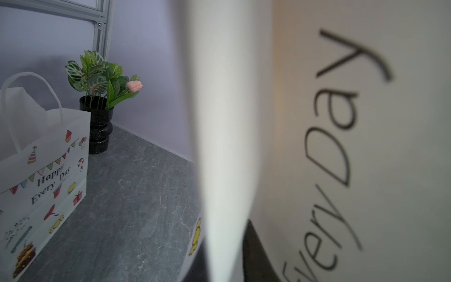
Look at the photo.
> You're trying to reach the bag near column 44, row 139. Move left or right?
left
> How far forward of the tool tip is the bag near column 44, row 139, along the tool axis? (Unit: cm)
17.4
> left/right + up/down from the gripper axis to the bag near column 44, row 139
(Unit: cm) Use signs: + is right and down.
-30.8, 3.2
